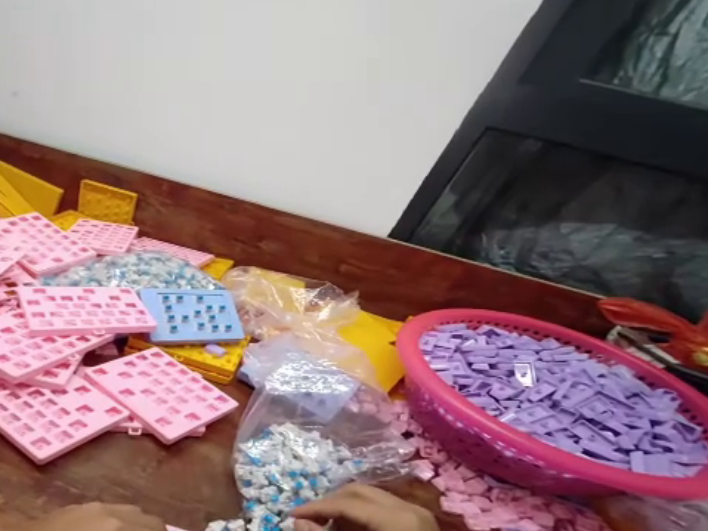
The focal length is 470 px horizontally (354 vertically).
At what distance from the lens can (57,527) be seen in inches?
7.72

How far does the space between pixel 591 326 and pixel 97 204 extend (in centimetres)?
84.7

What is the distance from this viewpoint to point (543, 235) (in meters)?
0.962

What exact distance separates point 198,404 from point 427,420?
10.68 inches

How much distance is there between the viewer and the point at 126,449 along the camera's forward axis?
366mm

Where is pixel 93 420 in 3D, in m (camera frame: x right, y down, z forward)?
(-0.230, 0.182, 0.357)

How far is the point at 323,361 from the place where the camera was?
1.417ft

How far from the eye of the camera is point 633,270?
0.960m

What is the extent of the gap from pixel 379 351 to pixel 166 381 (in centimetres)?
33.0

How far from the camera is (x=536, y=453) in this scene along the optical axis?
1.516 feet

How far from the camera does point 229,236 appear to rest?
0.794 meters

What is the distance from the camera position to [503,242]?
99.6cm

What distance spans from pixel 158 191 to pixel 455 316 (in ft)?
1.727

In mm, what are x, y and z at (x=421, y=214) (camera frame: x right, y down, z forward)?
(89, -97, 813)

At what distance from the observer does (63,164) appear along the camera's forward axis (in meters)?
0.740

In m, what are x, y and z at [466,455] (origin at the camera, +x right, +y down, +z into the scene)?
(0.116, 0.267, 0.515)

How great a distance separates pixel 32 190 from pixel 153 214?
0.733 ft
